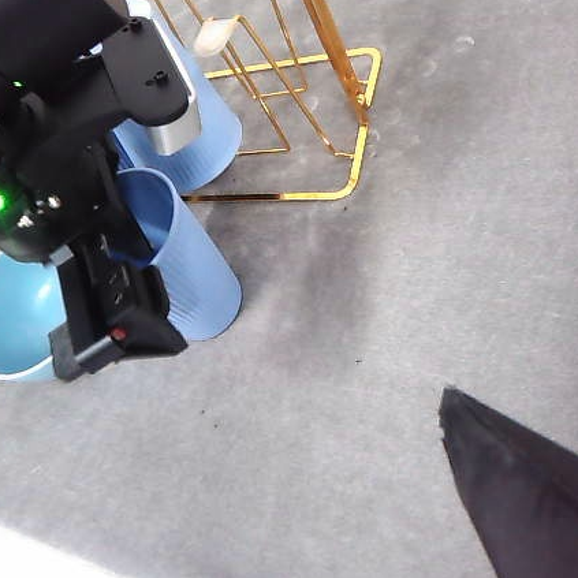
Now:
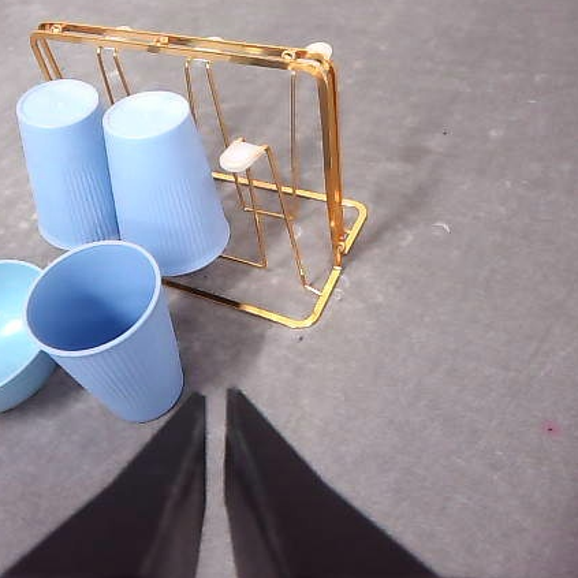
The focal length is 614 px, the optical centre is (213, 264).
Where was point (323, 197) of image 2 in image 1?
[326, 55]
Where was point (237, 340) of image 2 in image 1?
[281, 232]
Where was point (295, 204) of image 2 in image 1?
[302, 74]
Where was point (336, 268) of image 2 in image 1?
[363, 124]
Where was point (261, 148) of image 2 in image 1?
[234, 20]
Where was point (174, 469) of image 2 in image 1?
on the gripper
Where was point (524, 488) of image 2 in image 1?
out of view
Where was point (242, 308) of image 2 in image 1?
[278, 198]
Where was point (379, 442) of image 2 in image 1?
[451, 284]
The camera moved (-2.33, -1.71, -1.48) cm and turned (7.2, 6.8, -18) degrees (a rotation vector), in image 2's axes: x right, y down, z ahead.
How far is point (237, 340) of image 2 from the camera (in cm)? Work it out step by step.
Match in image 1: (281, 232)
Lens distortion: small
Corrected for the turn = (281, 232) rotated by (-7.2, -6.8, 18) degrees = (204, 319)
Parallax in x = 204 - 237 = -33 px
Pixels from centre = 204 - 213 = -9 px
Depth = (focal length × move right - pixels from centre × move ahead) / parallax = (614 × (-2.33) - (-9) × (-1.48)) / (-33) = (-1430.62 - 13.32) / (-33) = -1443.94 / (-33) = 43.8 cm
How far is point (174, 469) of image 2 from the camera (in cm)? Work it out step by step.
Match in image 1: it moves with the camera, so can't triangulate
Depth ≈ 8.9 cm
